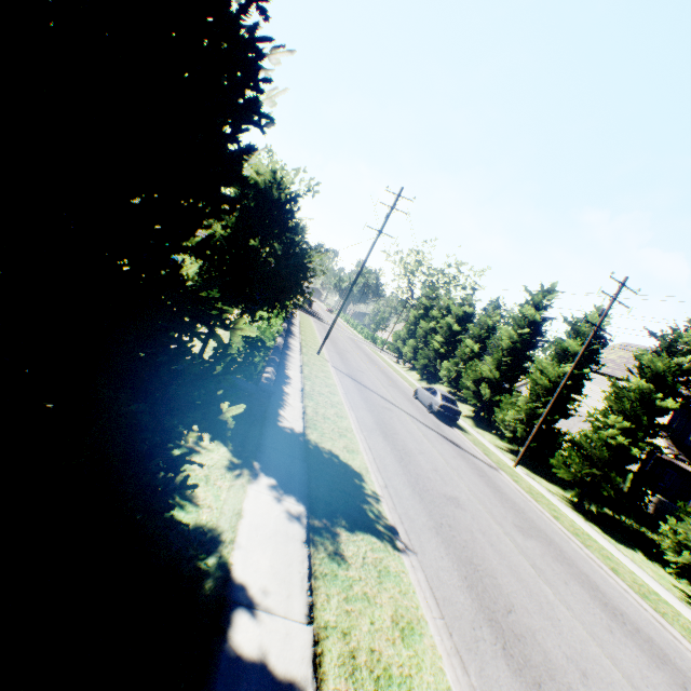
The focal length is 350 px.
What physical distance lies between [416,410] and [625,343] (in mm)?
24338

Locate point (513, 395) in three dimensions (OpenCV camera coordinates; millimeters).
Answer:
(11328, 3388, 23312)

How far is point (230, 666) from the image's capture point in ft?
11.1

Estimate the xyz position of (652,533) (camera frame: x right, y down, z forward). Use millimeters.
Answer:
(16142, 9901, 18156)

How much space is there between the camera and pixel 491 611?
6.38m

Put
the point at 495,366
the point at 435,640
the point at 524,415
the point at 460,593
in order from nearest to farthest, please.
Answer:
the point at 435,640 < the point at 460,593 < the point at 524,415 < the point at 495,366

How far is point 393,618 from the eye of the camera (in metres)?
4.95

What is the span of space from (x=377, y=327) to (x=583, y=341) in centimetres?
4343

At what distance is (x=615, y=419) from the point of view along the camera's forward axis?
16.8 metres

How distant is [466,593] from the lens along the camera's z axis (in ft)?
21.5

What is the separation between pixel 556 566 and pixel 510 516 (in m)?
2.09

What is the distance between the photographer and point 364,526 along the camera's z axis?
678cm

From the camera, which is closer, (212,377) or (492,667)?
(212,377)

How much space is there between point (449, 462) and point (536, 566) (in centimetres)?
545

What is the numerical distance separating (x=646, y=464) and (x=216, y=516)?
27.9 m

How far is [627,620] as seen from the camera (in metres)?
8.74

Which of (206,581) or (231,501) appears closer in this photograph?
(206,581)

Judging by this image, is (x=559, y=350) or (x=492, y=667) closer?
(x=492, y=667)

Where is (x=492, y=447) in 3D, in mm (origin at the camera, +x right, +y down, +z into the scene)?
(9538, 6603, 22359)

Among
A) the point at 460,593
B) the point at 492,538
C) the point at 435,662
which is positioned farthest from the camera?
the point at 492,538

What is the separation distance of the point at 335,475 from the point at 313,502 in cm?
153

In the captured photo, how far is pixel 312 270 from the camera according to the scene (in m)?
9.02

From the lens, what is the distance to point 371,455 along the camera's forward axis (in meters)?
10.9
